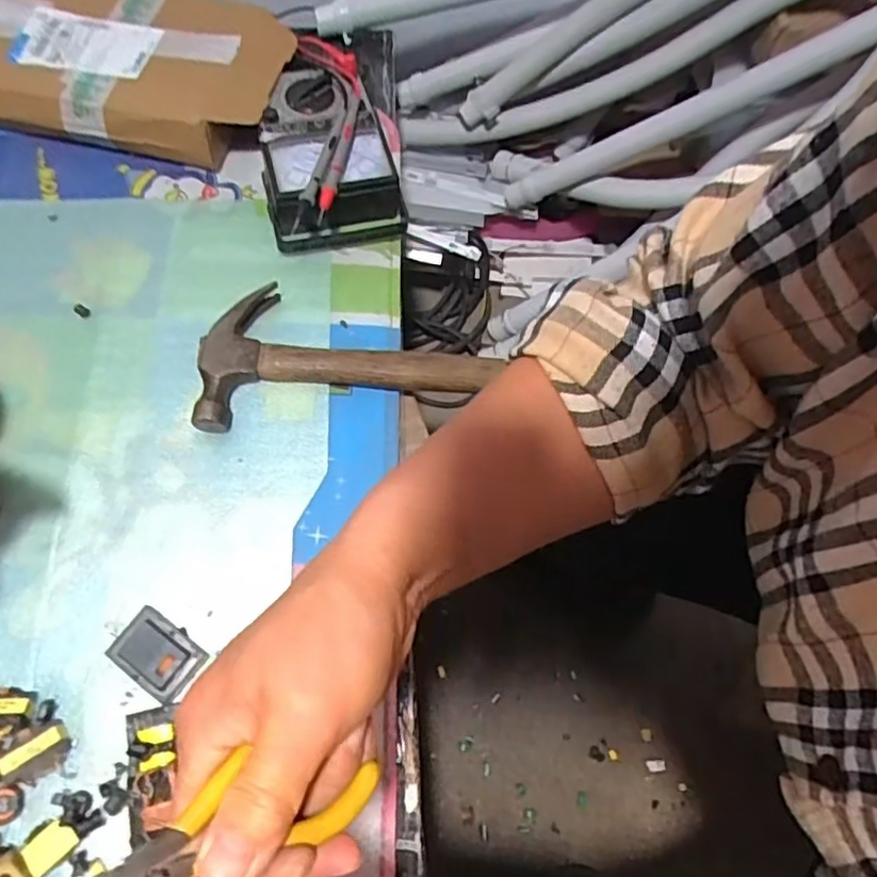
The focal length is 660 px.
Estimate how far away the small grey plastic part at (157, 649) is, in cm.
44.9
